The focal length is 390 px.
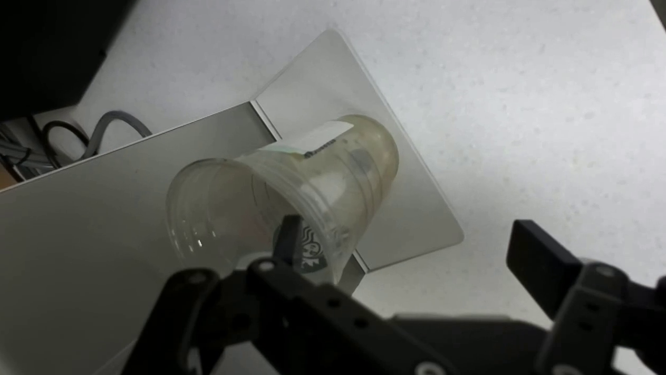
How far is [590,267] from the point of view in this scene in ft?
0.384

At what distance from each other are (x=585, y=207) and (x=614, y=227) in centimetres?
2.2

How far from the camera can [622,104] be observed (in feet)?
0.733

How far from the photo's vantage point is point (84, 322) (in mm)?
172

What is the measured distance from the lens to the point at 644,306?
0.360ft

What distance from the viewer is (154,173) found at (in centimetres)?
22.8

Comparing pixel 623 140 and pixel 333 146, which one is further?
pixel 623 140

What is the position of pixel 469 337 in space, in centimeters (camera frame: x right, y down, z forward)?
(3.1, 3.5, 8.9)

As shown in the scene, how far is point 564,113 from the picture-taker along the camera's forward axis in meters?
0.238

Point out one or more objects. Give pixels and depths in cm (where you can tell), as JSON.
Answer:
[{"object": "white counter", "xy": [513, 129], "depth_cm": 25.5}, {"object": "clear plastic cup", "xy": [344, 171]}]

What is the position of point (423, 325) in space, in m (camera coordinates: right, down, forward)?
(0.022, 0.033, 0.093)

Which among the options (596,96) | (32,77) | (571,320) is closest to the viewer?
(571,320)

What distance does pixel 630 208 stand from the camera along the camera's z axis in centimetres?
24.3

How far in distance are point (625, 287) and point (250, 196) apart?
184mm

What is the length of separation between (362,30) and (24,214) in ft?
0.733

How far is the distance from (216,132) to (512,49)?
0.201 metres

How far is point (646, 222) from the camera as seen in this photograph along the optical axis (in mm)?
242

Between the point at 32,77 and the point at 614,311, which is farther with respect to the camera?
the point at 32,77
